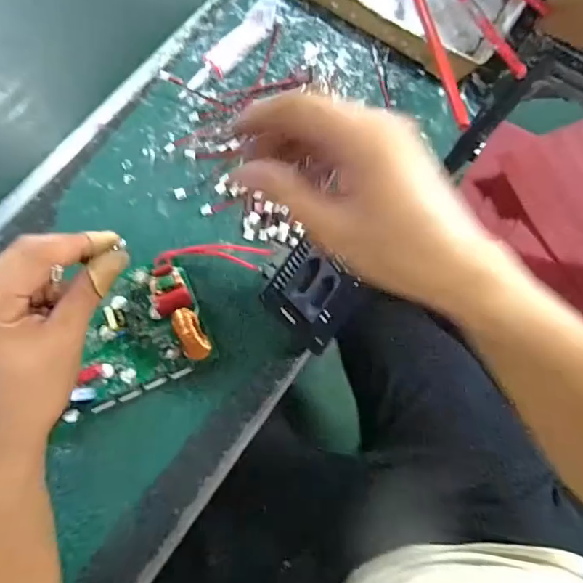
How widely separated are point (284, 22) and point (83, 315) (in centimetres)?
35.1

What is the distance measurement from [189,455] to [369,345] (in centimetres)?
28.9

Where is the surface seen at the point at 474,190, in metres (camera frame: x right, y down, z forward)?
(0.372, -0.213, 0.919)

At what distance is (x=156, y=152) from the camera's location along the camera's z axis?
0.393m

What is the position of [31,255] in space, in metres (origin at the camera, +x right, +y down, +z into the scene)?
(-0.143, -0.021, 0.239)

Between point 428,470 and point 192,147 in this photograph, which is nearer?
point 192,147

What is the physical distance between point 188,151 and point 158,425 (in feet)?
0.759

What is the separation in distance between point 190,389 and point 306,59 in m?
0.324

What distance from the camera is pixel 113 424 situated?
0.357 m

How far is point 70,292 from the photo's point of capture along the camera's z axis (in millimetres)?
253

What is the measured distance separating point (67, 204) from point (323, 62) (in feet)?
0.907

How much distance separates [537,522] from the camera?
1.566ft

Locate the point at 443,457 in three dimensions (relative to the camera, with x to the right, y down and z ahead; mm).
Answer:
(164, 176, 530)

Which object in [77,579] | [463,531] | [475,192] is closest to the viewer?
[77,579]

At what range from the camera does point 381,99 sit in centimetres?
41.7

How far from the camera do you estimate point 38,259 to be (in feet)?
0.787

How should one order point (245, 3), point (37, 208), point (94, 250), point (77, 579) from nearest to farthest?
point (94, 250)
point (77, 579)
point (37, 208)
point (245, 3)

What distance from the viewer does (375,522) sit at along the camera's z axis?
1.906 ft

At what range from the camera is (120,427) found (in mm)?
358

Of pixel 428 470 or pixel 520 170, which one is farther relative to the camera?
pixel 520 170

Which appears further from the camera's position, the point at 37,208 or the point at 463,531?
the point at 463,531

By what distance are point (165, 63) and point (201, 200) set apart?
15.4 cm

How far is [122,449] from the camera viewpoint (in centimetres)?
35.7
